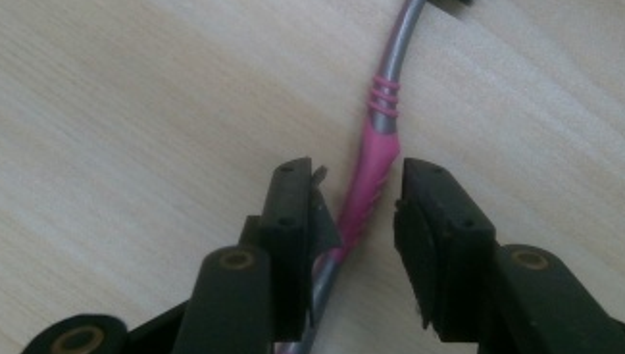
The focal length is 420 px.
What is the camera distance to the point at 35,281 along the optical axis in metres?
0.141

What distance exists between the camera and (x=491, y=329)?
2.73 inches

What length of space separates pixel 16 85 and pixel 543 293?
153 mm

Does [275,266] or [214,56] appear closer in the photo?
[275,266]

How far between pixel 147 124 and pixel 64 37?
0.037m

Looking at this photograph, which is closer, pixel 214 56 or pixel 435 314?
pixel 435 314

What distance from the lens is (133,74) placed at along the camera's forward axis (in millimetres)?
128

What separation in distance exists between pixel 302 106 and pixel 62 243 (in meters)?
0.091

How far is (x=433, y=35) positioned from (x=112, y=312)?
0.134 meters

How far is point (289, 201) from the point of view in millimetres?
81

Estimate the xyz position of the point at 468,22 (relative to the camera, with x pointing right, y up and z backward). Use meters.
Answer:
(0.045, 0.044, -0.117)

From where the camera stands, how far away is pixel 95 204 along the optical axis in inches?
5.33

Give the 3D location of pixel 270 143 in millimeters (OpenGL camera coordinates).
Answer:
(-13, 10, -128)

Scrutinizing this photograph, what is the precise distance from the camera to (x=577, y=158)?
120 millimetres

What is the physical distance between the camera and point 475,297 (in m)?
0.073

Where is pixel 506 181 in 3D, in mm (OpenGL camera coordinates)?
(58, -1, -123)

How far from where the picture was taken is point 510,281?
0.208 feet

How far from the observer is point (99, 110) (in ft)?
0.429

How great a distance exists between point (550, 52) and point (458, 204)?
7.0 centimetres

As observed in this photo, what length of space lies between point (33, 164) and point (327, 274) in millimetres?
101
